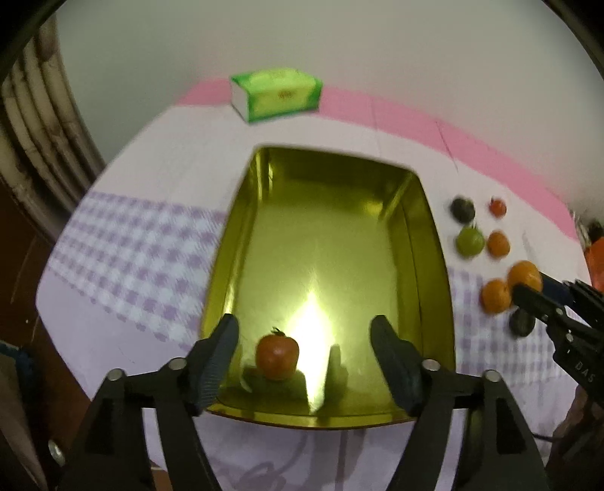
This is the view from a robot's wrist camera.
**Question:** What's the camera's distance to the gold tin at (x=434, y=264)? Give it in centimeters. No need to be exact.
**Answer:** 18

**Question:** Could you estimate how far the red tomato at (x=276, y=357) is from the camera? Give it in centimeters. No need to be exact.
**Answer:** 14

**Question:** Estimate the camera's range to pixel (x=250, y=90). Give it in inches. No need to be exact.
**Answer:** 11

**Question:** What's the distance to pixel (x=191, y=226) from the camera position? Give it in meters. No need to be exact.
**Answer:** 0.22

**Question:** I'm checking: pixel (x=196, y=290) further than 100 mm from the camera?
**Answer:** yes

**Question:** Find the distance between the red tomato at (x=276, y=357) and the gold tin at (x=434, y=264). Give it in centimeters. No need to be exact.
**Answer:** 15

